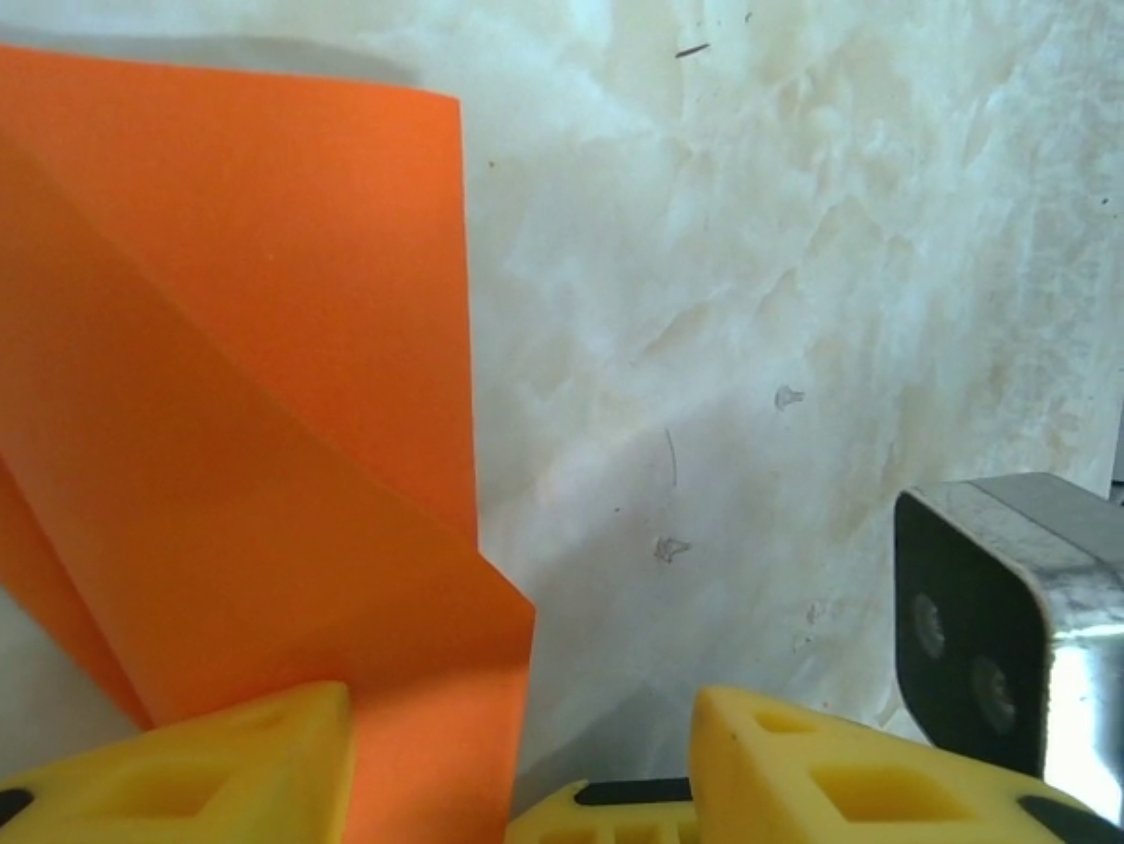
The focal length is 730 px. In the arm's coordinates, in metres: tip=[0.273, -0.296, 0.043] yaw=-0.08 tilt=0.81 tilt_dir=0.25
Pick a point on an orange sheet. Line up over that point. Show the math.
Orange sheet: pixel (216, 391)
Where the gripper would land: (490, 700)
Gap right in the picture ≈ -0.028 m
Gap up in the picture ≈ 0.043 m
Picture right, in the arm's axes = (cos(yaw), sin(yaw)) = (cos(-0.08), sin(-0.08)) = (0.997, -0.080)
Picture up, in the arm's axes = (-sin(yaw), cos(yaw)) = (0.080, 0.997)
Move = gap right × picture right + gap up × picture up = -0.028 × (0.997, -0.080) + 0.043 × (0.080, 0.997) = (-0.024, 0.045) m
Goal = tip + move = (0.273, -0.296) + (-0.024, 0.045) = (0.249, -0.251) m
Length of the move = √((-0.024)² + 0.045²) = 0.051 m
Lined up already (within 0.02 m)? 0.051 ≥ 0.02, so no
